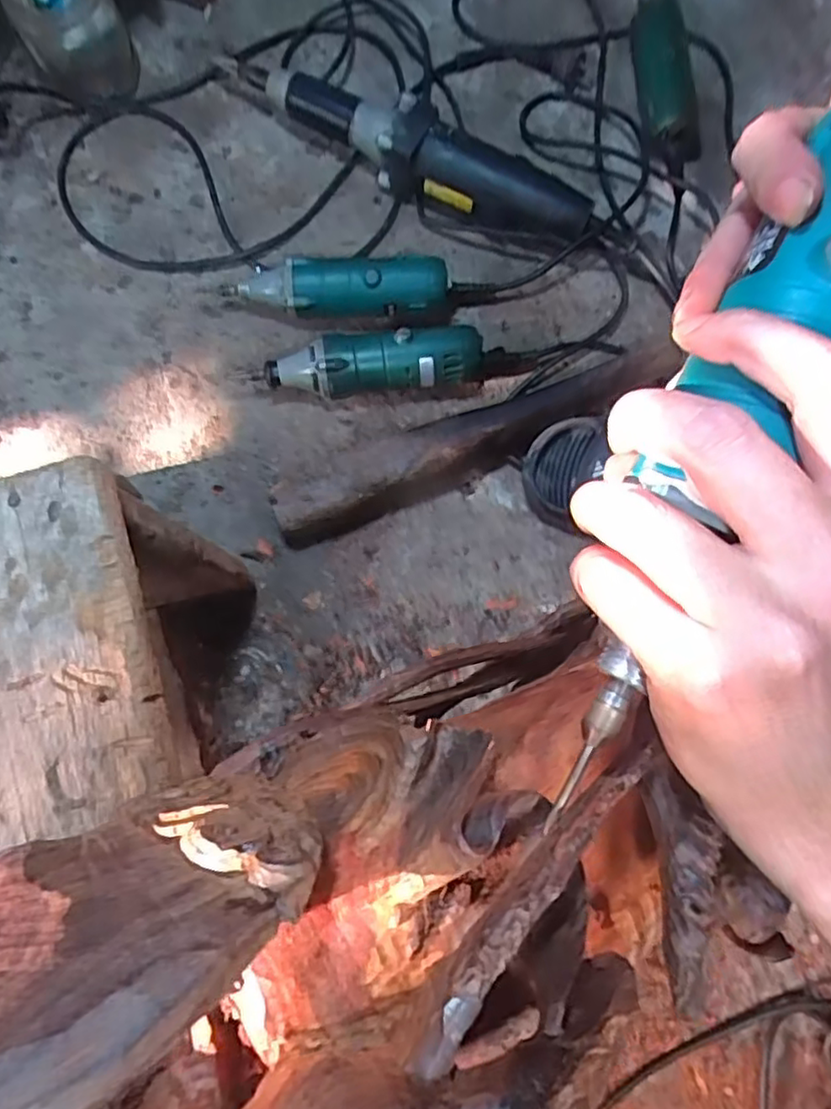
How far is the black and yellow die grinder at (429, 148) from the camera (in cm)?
63.7
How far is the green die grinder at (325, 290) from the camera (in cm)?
62.0
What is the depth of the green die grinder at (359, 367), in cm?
60.6
